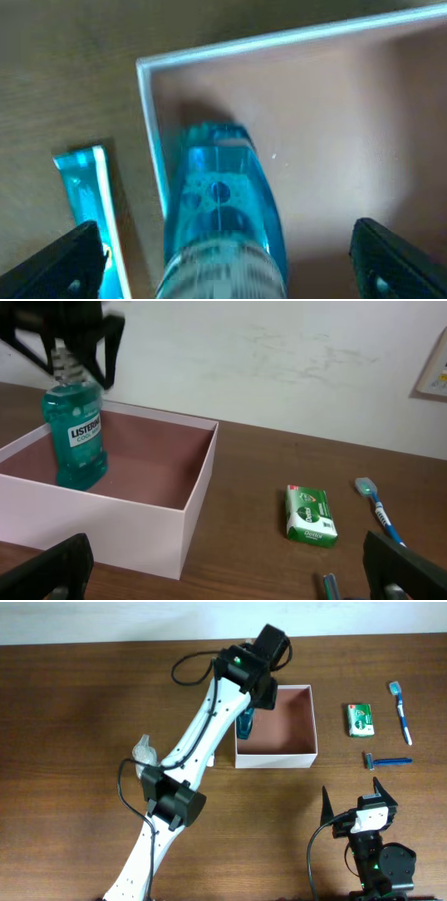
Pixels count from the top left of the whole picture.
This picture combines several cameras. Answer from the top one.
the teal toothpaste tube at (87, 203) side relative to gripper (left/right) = left
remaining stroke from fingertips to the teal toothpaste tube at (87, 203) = 4.3 inches
